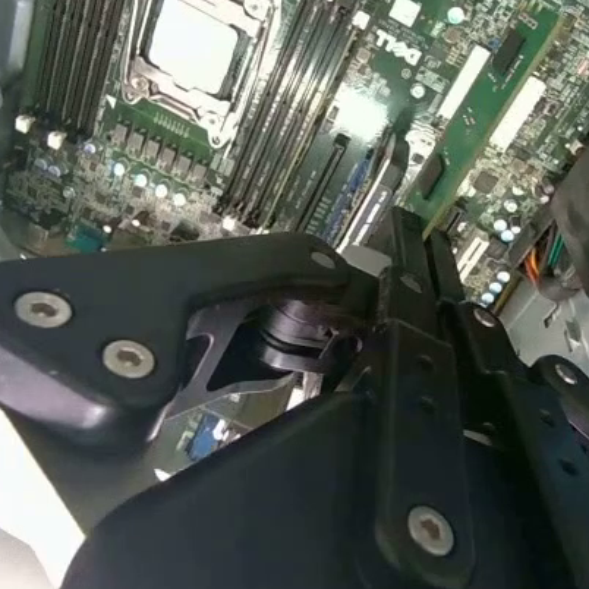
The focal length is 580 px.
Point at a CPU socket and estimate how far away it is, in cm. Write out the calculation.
Location: (201, 32)
Opposite edges: (131, 26), (267, 70)
Apparent size = sqrt((267 - 131)^2 + (70 - 26)^2) = 143 px
Actual size: about 7.9 cm
Distance from the camera = focal length * actual size / apparent size = 580 * 7.9 / 143 = 32.0 cm
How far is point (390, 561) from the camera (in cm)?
6.0
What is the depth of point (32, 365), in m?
0.067
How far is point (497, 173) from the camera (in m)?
0.344
